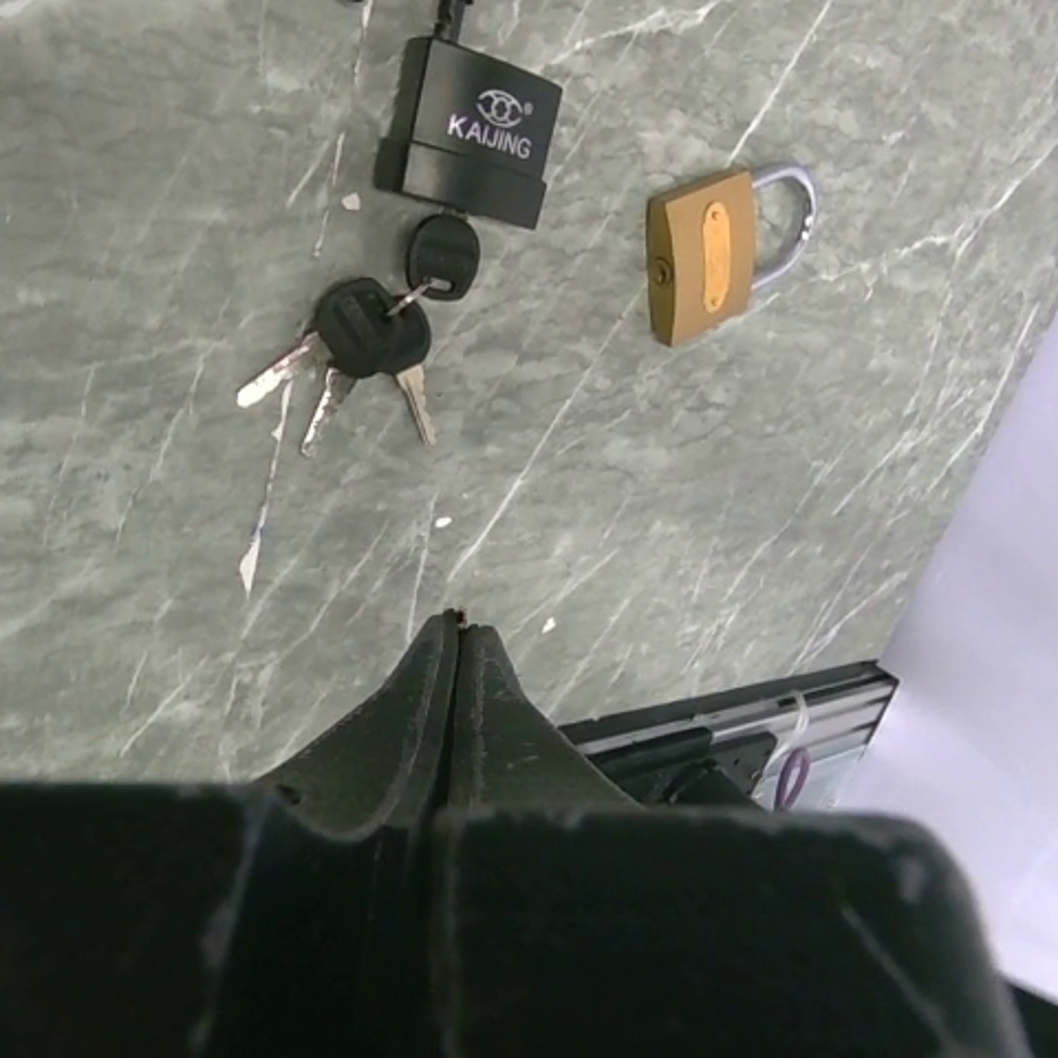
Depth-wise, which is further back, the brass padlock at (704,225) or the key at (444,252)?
the brass padlock
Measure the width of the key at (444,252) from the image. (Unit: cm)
2.6 centimetres
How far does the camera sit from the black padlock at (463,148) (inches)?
11.0 inches
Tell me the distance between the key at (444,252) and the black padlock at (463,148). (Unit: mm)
35 millimetres
